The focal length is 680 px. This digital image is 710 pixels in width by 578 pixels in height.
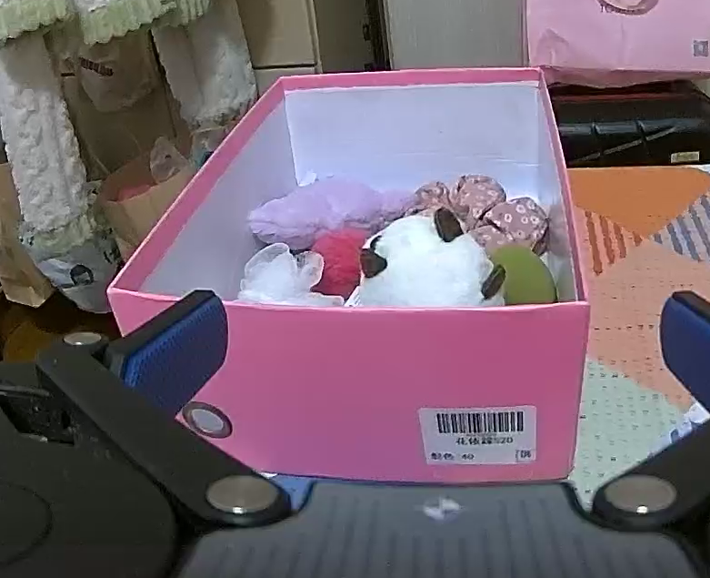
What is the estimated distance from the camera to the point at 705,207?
1.562 ft

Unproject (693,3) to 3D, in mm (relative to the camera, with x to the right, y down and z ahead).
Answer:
(522, -425, 886)

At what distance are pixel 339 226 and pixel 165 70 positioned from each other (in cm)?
92.0

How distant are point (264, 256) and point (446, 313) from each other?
17.3 cm

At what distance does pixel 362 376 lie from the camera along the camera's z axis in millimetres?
280

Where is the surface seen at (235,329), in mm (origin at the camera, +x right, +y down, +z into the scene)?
(-49, 18, 277)

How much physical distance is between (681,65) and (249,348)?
2.971ft

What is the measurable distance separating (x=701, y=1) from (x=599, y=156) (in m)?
0.299

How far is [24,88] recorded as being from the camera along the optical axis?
2.844ft

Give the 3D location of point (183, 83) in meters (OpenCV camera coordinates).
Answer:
(-0.340, -0.384, 1.246)

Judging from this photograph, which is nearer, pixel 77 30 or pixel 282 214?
pixel 282 214

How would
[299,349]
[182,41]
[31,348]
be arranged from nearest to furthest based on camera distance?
[299,349], [182,41], [31,348]

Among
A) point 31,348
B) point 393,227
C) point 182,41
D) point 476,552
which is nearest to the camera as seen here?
point 476,552

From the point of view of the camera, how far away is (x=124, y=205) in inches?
44.19

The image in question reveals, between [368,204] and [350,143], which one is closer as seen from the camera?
[368,204]

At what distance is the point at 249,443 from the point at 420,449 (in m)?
0.083

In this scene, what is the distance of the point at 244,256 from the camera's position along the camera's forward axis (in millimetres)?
444

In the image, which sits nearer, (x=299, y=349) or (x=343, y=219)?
(x=299, y=349)

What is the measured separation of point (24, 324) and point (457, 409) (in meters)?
1.543

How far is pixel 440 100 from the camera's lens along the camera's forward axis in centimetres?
49.1

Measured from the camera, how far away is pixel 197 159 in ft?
3.847

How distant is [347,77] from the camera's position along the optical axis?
0.498 metres

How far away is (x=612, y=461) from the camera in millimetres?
311
